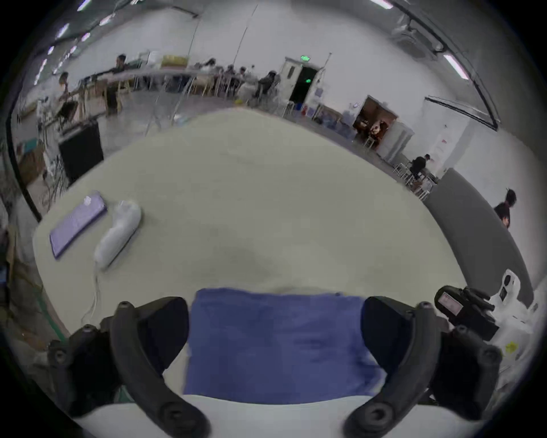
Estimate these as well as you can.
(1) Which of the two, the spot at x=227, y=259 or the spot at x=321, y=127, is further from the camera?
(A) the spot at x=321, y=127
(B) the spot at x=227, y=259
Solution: A
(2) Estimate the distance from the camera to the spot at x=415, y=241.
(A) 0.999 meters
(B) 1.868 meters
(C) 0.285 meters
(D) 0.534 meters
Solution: D
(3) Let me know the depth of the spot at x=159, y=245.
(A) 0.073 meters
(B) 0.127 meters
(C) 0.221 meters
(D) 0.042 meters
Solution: C
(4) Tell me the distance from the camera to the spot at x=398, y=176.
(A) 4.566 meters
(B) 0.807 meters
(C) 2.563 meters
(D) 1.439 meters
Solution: A
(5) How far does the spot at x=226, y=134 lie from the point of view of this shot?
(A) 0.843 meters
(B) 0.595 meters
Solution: B
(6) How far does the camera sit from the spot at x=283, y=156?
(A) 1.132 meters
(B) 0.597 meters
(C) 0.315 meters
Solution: B
